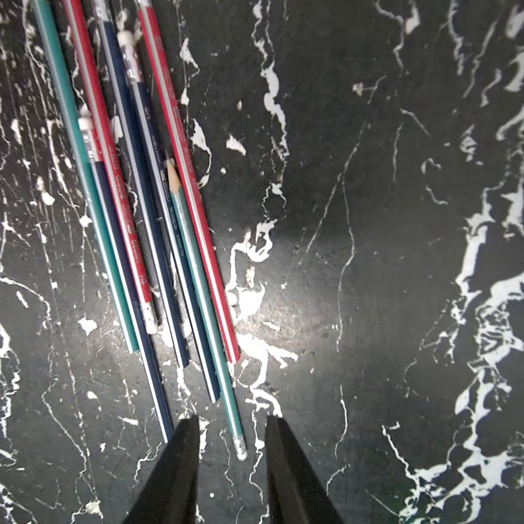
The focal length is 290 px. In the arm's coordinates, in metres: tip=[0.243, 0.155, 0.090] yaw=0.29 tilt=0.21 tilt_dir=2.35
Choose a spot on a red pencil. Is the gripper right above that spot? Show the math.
Red pencil: pixel (156, 35)
Going straight down, the gripper lands at: (249, 318)
Error right in the picture ~ -0.043 m
Error up in the picture ~ 0.131 m
Picture right, in the arm's axes = (cos(yaw), sin(yaw)) = (cos(0.29), sin(0.29)) = (0.958, 0.286)
Picture up, in the arm's axes = (-sin(yaw), cos(yaw)) = (-0.286, 0.958)
Move = error right * picture right + error up * picture up = -0.043 * (0.958, 0.286) + 0.131 * (-0.286, 0.958) = (-0.079, 0.113) m
Target = tip + move = (0.243, 0.155) + (-0.079, 0.113) = (0.164, 0.268) m
Length of the move = sqrt((-0.079)**2 + 0.113**2) = 0.138 m
Lined up (within 0.02 m)? 0.138 >= 0.02, so no
